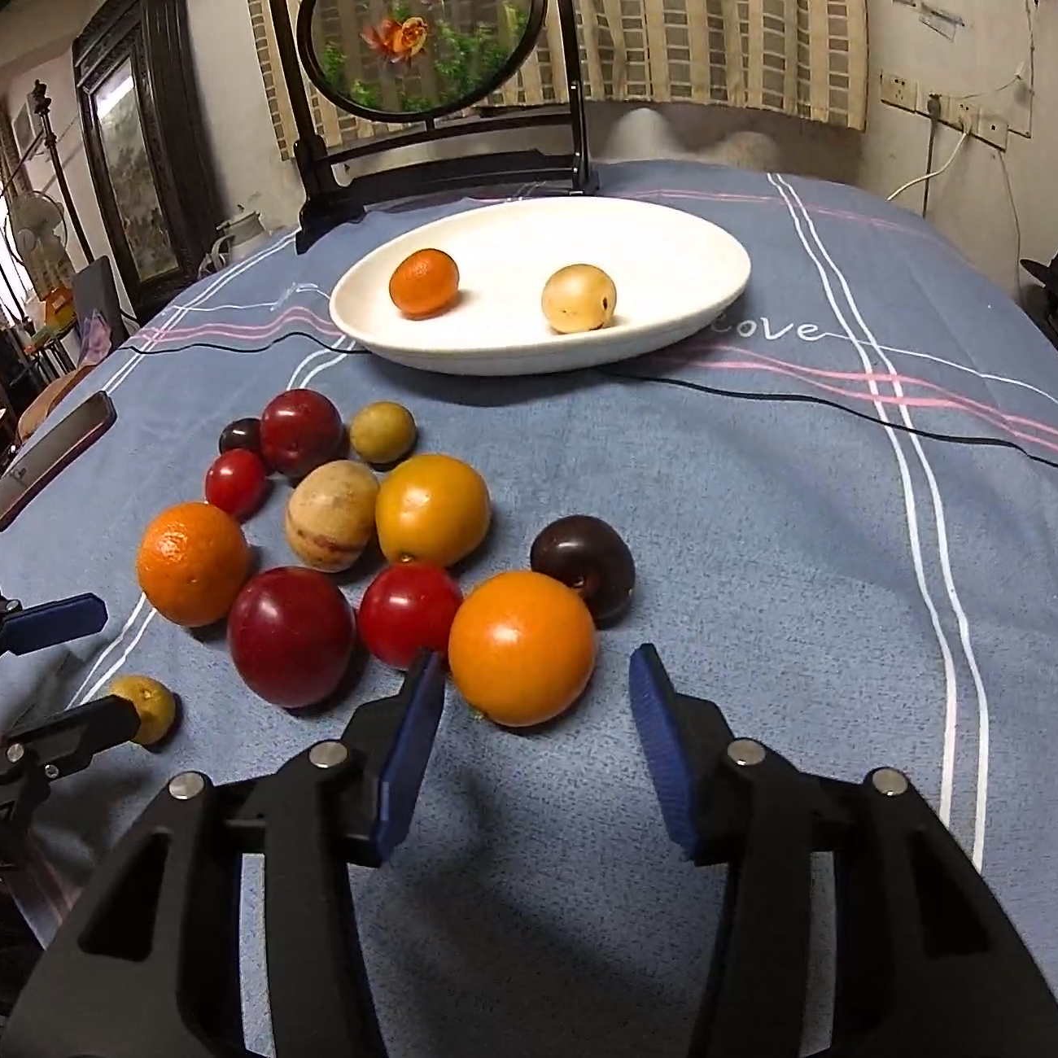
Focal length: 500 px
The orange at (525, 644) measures 3.6 cm across.
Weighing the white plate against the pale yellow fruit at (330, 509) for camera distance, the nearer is the pale yellow fruit.
